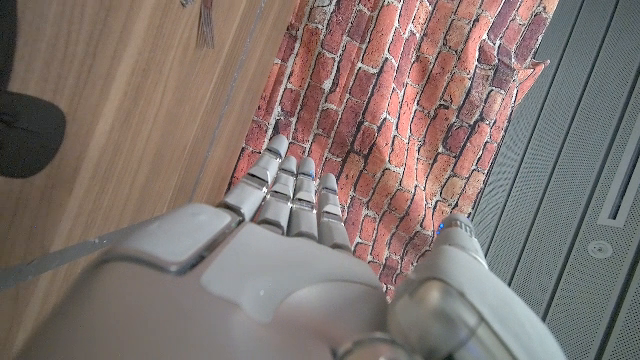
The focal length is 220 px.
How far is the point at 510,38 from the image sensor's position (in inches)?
31.35

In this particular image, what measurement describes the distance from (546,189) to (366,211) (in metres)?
1.191

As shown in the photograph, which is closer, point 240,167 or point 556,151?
point 240,167

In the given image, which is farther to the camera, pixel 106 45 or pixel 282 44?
pixel 282 44

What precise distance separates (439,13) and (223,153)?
835 mm

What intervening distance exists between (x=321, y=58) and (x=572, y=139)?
1.503m

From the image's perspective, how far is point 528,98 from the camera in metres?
1.485

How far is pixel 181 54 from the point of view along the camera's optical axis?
26.6cm

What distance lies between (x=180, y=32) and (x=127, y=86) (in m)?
0.089

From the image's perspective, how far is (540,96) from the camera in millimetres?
1473

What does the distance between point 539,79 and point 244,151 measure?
194.3 cm

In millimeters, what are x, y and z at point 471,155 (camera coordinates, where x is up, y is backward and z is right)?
(107, -798, 529)

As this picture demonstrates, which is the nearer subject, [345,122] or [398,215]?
[345,122]

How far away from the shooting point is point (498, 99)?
0.746m

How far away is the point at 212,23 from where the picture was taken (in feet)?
0.975

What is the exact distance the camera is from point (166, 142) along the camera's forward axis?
30.2cm

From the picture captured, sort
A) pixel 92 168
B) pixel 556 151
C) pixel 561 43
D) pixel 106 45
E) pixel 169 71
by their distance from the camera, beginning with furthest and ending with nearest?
pixel 561 43 → pixel 556 151 → pixel 169 71 → pixel 92 168 → pixel 106 45

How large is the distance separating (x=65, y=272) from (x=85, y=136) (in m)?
0.131

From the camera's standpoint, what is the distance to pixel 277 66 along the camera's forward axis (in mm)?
728

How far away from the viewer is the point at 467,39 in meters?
0.744

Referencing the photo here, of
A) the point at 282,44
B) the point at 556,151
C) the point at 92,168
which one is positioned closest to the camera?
the point at 92,168

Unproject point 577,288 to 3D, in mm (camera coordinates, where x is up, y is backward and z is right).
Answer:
(-428, -1020, 1164)

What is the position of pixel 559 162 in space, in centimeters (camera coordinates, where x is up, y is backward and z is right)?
(13.2, -125.6, 133.2)
